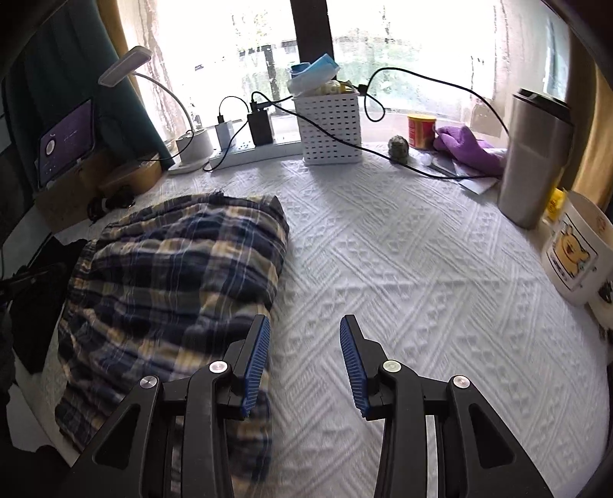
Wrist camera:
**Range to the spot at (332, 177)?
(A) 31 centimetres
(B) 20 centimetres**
(A)

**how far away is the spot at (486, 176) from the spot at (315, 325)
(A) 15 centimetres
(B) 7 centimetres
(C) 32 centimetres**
(C)

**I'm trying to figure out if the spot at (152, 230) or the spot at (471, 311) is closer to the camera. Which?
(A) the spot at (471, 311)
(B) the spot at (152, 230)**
(A)

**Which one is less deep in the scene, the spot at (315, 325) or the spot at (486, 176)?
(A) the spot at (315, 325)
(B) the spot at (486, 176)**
(A)

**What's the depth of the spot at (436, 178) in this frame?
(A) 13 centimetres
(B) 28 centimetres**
(B)

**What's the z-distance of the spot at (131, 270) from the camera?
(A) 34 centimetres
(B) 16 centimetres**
(B)

